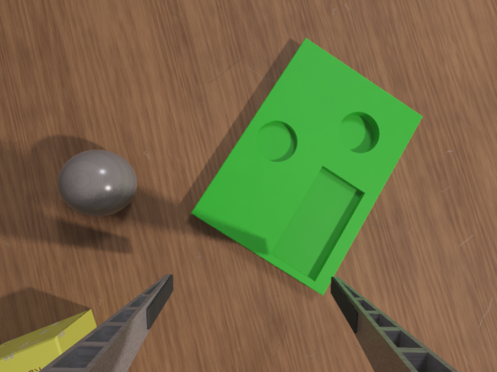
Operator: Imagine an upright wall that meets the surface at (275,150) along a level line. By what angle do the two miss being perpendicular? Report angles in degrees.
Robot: Around 0°.
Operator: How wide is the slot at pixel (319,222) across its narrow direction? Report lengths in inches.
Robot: Around 1.4 in.
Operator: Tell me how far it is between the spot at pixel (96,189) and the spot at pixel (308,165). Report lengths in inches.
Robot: Around 5.1 in.
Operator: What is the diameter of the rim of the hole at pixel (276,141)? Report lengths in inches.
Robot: Around 1.2 in.
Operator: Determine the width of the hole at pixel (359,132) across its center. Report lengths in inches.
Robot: Around 1.2 in.
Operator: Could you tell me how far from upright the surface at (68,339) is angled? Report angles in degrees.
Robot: Around 0°.
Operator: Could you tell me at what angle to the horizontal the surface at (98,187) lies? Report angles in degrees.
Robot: Around 25°.
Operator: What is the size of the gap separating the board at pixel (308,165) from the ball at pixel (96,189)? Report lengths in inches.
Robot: Around 1.4 in.
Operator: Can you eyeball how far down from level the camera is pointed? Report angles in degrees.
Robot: Around 83°.
